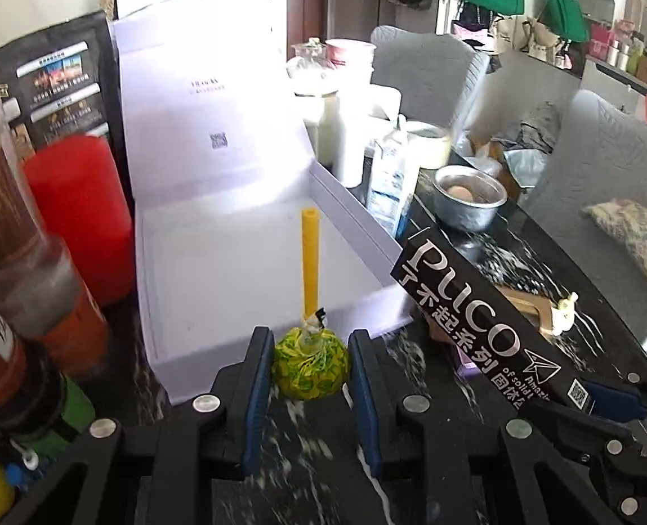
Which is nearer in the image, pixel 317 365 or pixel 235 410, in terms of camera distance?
pixel 235 410

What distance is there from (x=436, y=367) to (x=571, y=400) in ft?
0.561

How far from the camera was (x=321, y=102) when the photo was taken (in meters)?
0.433

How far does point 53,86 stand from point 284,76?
29.6cm

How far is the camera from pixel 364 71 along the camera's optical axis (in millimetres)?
525

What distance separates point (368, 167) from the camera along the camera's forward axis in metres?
0.531

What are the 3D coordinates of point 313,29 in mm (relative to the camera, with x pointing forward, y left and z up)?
(3249, 85, 2611)

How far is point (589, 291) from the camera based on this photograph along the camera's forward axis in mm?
348

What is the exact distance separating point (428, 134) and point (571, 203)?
30.4 centimetres

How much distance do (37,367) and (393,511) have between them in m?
0.259

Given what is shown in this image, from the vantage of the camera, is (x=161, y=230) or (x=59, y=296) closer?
(x=59, y=296)

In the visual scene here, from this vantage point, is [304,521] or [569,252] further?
[569,252]

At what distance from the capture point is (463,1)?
1419 mm

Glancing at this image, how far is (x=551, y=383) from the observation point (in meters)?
0.114

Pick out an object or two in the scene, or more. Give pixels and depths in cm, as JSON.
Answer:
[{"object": "open white box", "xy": [251, 255], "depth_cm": 36.3}, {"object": "red canister", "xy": [78, 211], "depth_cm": 22.8}, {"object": "yellow-green lollipop", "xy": [308, 365], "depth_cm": 10.6}]

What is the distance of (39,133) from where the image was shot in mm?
248

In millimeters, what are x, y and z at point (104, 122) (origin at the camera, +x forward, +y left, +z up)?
(307, 244, 156)

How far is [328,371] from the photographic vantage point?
0.354ft
